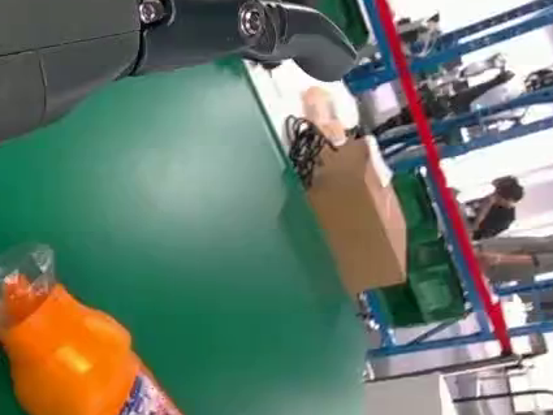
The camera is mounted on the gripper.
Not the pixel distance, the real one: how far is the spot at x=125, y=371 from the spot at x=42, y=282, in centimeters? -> approx. 7.9 centimeters
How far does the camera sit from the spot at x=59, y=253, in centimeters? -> approx. 41.6 centimeters
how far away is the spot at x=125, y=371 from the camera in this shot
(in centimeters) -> approx. 35.6 centimeters
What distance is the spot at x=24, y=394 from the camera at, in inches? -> approx. 13.0 inches
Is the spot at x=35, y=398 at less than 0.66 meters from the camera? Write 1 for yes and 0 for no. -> 1
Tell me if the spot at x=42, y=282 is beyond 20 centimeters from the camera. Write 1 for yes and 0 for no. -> 1
